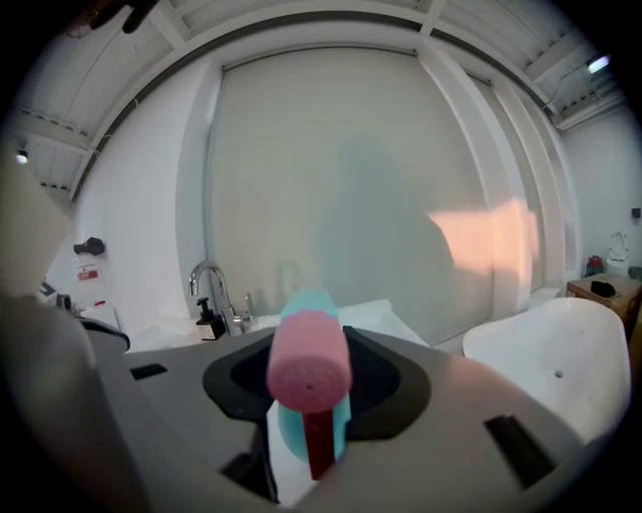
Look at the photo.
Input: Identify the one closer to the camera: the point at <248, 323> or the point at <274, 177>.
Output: The point at <248, 323>
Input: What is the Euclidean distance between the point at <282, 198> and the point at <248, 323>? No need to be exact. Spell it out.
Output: Four hundred ninety-two millimetres
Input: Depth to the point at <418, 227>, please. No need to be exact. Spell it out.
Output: Six hundred twelve millimetres
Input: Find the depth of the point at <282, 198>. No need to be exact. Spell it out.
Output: Six hundred eleven millimetres
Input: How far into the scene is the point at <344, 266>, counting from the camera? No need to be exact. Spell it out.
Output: Six hundred twelve millimetres
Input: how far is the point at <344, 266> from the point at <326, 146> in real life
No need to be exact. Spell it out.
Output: Five hundred forty-six millimetres
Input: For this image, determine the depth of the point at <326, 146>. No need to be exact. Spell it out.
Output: Six hundred nine millimetres
